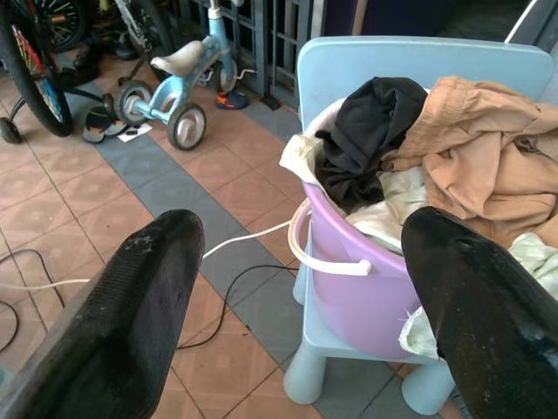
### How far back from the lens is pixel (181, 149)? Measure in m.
1.302

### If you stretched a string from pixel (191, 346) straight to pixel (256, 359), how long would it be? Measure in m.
0.168

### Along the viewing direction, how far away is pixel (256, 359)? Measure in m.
0.873

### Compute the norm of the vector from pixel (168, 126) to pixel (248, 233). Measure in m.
0.482

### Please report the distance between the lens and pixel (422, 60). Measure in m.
0.518

